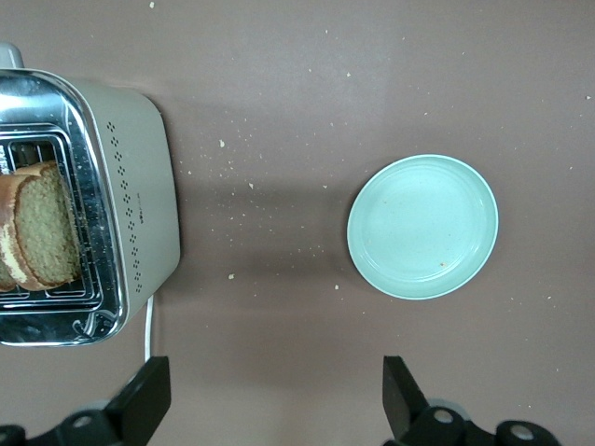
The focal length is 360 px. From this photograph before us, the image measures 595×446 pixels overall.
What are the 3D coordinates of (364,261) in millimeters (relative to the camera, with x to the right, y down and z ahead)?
(92, 53, 495)

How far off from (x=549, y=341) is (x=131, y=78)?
699mm

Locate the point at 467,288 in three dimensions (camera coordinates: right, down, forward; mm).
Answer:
(248, 96, 521)

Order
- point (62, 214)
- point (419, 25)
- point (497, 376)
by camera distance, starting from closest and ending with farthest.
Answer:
point (62, 214) < point (419, 25) < point (497, 376)

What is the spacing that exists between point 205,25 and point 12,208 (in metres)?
0.298

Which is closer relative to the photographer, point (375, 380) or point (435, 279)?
point (435, 279)

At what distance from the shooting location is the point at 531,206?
489 mm

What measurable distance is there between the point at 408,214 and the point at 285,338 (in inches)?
10.11

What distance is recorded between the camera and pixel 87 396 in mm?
574

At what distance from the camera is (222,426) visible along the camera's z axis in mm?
589

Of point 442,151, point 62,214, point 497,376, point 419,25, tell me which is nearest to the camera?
point 62,214

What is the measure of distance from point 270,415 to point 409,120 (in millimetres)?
497

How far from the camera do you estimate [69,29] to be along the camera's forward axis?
1.433ft

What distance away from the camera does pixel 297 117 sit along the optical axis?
46.1cm

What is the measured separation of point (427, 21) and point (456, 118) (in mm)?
121

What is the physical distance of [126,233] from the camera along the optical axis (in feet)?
1.107

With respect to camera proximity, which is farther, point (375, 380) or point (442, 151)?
point (375, 380)

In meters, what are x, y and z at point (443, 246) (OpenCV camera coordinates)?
(0.202, 0.033, 0.498)

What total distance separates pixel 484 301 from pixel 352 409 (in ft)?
0.877

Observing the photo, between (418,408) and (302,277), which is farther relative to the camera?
(302,277)

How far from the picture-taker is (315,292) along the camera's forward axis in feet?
1.717

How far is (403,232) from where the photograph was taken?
49.3 centimetres

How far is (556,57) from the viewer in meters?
0.441
